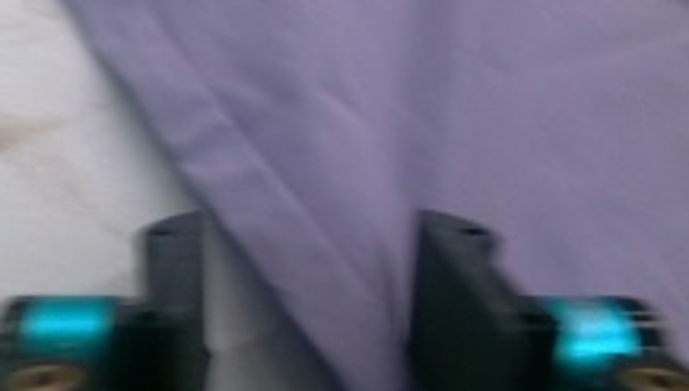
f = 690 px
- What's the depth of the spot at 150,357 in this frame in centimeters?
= 7.3
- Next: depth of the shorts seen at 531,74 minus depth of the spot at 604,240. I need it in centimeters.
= 3.0
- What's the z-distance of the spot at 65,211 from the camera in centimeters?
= 11.7
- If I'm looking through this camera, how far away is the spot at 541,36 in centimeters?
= 18.1
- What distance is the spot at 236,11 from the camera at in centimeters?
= 14.6
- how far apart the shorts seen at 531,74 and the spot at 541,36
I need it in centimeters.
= 1.4
